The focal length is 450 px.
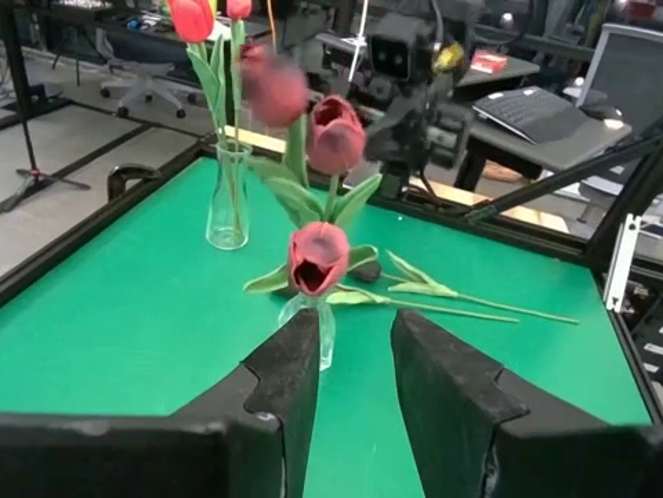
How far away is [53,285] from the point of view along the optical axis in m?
0.508

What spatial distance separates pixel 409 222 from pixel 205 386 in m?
0.481

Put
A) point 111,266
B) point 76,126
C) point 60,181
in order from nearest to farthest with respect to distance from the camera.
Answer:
point 111,266
point 60,181
point 76,126

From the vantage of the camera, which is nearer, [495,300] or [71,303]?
[71,303]

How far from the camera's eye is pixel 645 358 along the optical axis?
0.838 m

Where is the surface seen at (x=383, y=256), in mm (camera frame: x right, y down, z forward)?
(78, 12, 696)

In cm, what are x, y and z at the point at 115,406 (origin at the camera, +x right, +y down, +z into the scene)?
(-20.2, 14.7, 40.2)

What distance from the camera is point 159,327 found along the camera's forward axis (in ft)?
1.615

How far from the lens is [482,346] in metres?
0.581

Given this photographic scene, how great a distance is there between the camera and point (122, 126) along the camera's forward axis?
280.2 cm

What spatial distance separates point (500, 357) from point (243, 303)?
32.9cm

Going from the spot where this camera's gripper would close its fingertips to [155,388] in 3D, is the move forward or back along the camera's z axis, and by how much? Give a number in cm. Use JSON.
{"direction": "forward", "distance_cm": 31.8}

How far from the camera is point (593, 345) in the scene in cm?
62.8

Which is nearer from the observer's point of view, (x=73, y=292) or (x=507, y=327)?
(x=73, y=292)

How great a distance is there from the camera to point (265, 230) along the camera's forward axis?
2.282 feet

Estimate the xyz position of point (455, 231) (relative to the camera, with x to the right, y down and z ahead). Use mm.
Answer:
(216, -30, 804)

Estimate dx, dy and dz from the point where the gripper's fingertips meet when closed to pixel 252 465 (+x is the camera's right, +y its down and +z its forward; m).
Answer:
(-0.012, 0.006, -0.057)

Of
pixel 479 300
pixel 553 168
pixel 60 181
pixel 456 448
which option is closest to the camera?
pixel 456 448

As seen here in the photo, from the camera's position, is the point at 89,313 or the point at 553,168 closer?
the point at 89,313

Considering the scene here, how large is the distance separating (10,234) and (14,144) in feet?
2.931

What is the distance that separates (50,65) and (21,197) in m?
1.960

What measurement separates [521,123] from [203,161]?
29.39 inches

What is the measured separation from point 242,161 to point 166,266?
17.1 centimetres

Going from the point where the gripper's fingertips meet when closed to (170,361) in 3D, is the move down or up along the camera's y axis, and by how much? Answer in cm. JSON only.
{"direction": "down", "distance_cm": 9.8}

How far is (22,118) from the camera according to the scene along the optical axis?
7.783ft

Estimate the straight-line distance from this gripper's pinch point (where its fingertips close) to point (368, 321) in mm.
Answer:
468

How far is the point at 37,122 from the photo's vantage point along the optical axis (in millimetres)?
2629
